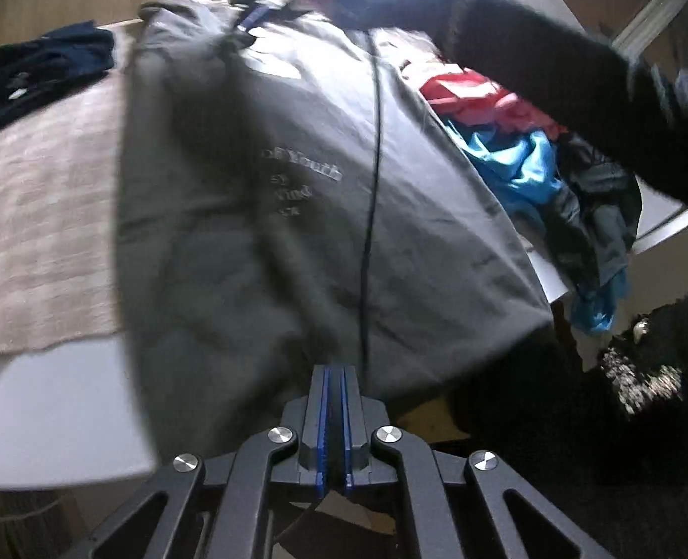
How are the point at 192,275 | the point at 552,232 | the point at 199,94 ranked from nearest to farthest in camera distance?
the point at 192,275, the point at 199,94, the point at 552,232

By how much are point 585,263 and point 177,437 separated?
0.44 metres

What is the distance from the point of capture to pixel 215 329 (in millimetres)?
149

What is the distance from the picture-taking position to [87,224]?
13.8cm

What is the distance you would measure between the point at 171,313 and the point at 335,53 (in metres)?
0.38

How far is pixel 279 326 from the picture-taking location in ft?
0.53

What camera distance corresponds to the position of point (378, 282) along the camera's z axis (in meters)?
0.20

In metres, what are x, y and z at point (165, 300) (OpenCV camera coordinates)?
(-0.095, 0.011, 0.144)

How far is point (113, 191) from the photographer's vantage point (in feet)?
0.50

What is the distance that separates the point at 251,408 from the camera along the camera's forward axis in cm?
14.0

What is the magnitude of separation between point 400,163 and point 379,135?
38 millimetres

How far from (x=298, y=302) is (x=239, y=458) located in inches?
4.52

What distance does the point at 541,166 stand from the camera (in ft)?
0.93

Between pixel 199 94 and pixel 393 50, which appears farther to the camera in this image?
pixel 393 50

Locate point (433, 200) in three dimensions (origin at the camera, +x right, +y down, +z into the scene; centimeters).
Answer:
(7.7, -6.9, 25.1)

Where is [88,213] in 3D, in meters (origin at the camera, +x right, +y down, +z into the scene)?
(-0.161, -0.044, 0.141)

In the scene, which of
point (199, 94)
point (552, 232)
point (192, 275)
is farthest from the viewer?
point (552, 232)

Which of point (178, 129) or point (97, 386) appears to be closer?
point (97, 386)

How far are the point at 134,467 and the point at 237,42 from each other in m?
0.40

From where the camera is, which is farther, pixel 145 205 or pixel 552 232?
pixel 552 232

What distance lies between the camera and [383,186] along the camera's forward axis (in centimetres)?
23.5

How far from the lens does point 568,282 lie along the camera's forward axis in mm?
315
